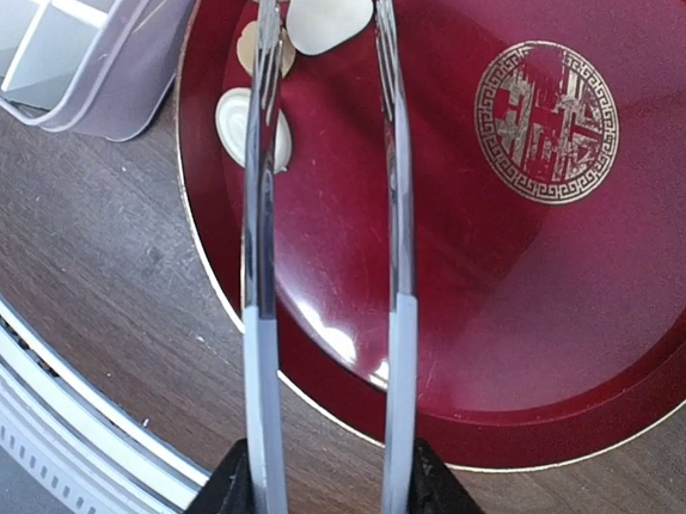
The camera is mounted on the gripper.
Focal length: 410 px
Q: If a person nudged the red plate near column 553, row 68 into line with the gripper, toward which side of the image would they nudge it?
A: left
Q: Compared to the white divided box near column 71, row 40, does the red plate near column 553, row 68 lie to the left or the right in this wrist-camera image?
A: right
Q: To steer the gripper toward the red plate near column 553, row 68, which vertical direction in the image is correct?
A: up
